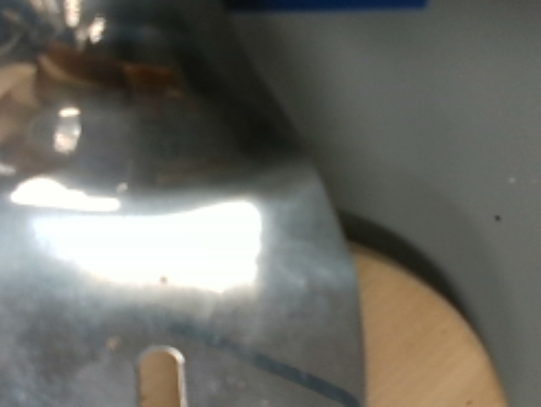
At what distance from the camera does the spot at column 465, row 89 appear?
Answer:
approx. 12.7 cm
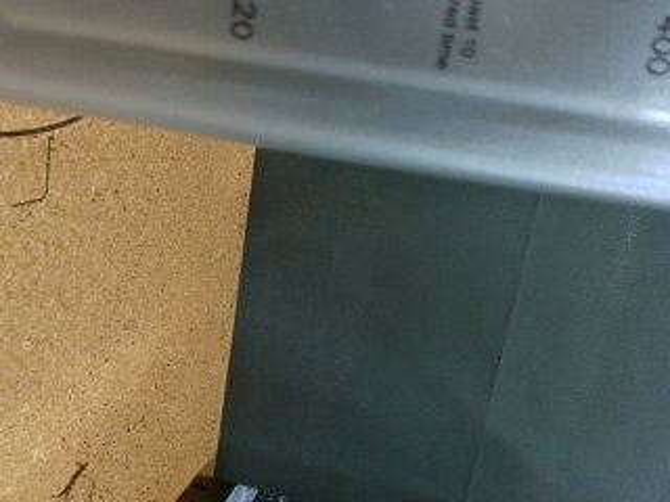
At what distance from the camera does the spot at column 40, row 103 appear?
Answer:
approx. 8.1 cm
